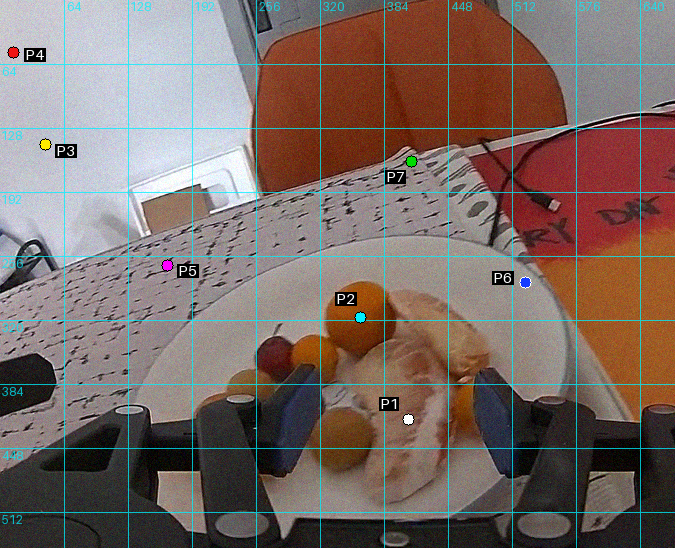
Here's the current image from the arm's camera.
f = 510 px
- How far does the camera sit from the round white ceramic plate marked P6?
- 9in
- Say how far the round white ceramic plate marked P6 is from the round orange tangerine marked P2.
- 3in
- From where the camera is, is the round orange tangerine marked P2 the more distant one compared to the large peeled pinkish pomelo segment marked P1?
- yep
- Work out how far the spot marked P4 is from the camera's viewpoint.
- 58in
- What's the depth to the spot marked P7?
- 20in
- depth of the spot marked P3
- 65in
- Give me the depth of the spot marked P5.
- 18in
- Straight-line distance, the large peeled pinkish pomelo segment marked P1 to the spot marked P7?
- 14in
